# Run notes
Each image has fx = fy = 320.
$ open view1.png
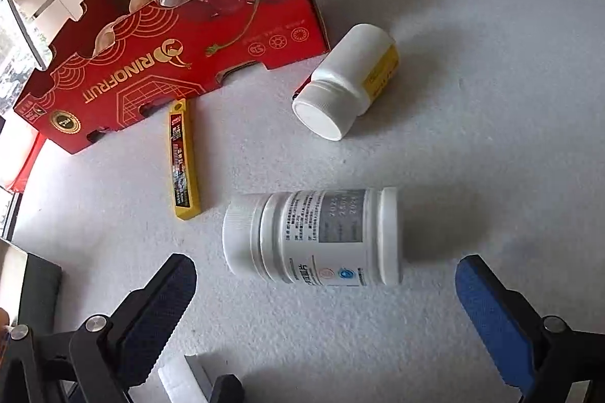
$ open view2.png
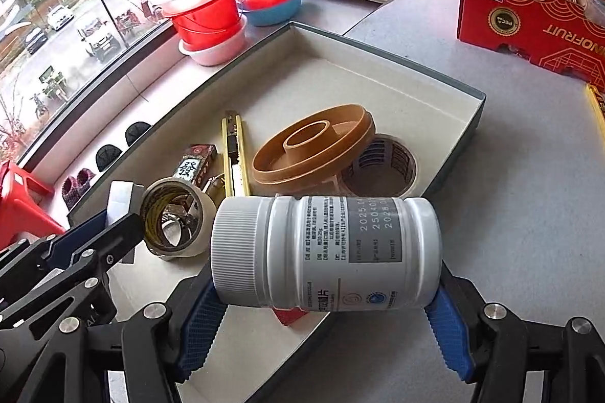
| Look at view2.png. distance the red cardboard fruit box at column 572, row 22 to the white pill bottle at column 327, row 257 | 31 cm |
